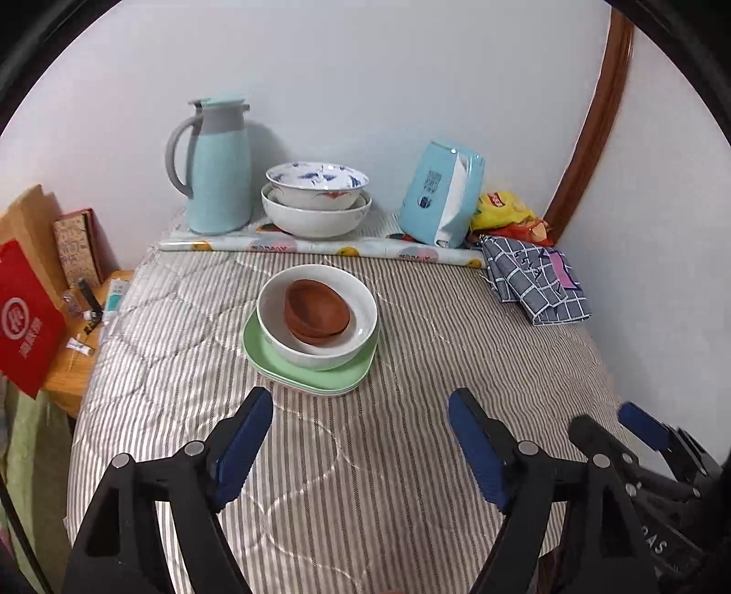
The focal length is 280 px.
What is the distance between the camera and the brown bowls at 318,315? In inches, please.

around 11.7 inches

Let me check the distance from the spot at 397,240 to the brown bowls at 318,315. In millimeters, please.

around 280 millimeters

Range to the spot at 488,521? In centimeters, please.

around 22.2 centimeters

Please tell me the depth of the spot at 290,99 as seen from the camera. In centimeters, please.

around 40.5 centimeters

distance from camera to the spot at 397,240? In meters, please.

around 0.509 meters

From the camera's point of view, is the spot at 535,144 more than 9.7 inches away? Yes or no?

yes

